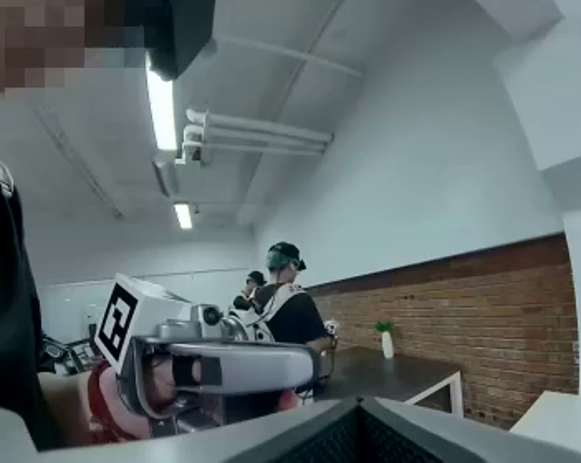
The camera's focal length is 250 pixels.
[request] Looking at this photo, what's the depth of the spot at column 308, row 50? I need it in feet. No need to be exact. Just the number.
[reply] 6
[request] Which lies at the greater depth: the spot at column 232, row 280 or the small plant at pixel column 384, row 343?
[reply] spot at column 232, row 280
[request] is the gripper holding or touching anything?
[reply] Nothing that can be clearly seen
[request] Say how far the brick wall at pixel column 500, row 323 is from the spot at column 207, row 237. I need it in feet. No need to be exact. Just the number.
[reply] 16
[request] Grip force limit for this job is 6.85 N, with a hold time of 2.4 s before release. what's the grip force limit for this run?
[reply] 6.85 N
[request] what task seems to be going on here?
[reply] Operating a hand-held device at a workstation
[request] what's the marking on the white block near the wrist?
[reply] It has a black-and-white square tag pattern, like a tracking marker.
